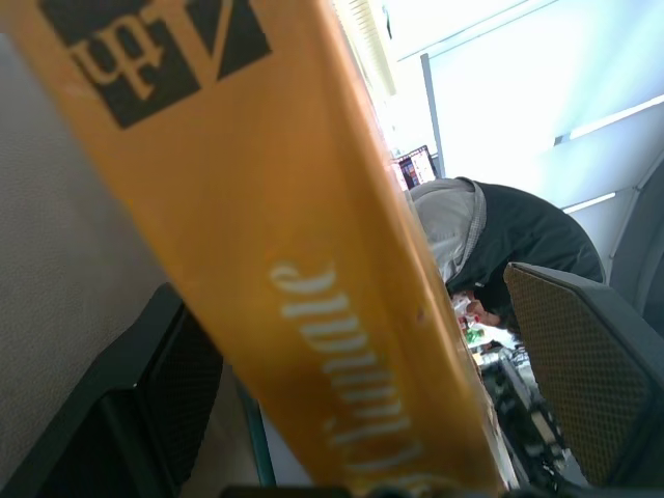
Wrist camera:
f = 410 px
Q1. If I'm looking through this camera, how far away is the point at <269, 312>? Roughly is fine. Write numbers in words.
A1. Six centimetres

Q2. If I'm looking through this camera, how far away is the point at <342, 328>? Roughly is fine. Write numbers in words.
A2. Six centimetres

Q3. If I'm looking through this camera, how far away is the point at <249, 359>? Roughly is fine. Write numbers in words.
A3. Six centimetres

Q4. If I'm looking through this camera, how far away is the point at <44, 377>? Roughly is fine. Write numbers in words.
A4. Seven centimetres

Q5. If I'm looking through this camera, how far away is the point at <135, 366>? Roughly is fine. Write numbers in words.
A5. Six centimetres

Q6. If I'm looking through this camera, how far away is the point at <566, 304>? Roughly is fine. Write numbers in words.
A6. Eight centimetres

